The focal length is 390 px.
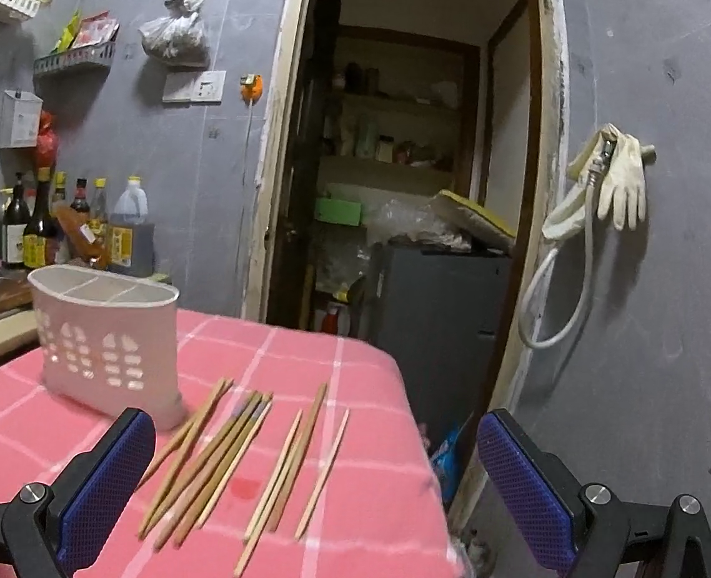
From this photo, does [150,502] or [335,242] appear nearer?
[150,502]

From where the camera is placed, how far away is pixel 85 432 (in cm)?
27.4

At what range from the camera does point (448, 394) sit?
4.551 feet

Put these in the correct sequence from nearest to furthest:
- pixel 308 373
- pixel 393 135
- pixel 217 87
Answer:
1. pixel 308 373
2. pixel 217 87
3. pixel 393 135

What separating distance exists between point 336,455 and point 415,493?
0.085 m

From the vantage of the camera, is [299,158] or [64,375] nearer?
[64,375]

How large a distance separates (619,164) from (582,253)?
0.263 metres

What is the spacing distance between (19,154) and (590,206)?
152.4 cm

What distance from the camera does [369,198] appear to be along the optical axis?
2222 millimetres

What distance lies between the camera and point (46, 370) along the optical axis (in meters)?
0.316

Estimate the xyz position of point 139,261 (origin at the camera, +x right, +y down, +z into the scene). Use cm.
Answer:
(-53.4, -7.2, 84.6)

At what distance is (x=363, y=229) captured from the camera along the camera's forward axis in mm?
2153

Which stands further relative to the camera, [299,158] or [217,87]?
[299,158]

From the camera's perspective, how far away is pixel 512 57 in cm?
150.7

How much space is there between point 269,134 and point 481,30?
5.779 ft

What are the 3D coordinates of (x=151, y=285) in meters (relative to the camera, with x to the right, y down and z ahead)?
(-0.197, -0.005, 0.336)

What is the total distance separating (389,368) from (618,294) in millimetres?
578

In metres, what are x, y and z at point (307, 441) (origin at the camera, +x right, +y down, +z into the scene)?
(-0.044, 0.146, 0.347)

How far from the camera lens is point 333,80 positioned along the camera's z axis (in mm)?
2013

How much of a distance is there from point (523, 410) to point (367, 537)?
0.906m

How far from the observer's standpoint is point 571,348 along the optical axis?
34.73 inches

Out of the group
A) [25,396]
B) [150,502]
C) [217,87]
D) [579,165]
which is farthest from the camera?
[217,87]

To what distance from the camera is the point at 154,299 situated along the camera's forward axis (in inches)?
13.22
